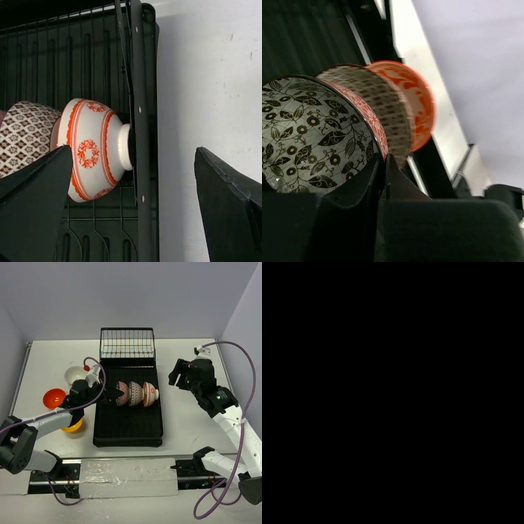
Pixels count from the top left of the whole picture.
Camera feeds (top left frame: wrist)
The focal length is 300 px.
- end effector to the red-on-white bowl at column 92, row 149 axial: 7.5 cm
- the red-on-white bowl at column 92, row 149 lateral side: left
